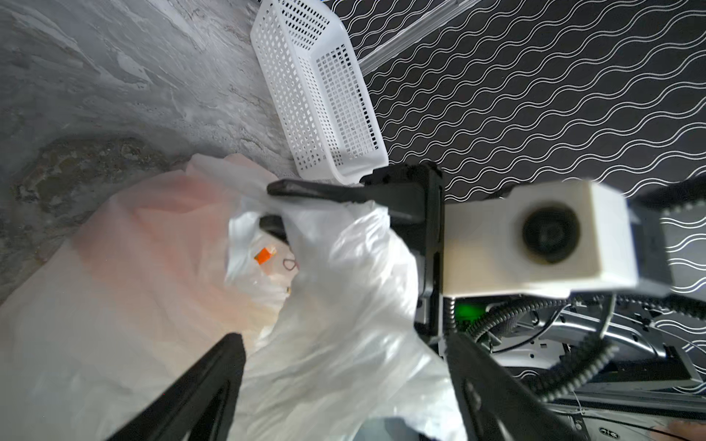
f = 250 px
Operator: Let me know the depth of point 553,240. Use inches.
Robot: 3.7 inches
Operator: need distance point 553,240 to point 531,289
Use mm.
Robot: 21 millimeters
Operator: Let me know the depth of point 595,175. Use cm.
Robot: 57.5 centimeters
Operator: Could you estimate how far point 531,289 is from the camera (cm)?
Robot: 10.2 centimeters
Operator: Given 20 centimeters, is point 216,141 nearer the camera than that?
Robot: no
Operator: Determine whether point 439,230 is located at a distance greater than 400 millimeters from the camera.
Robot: no
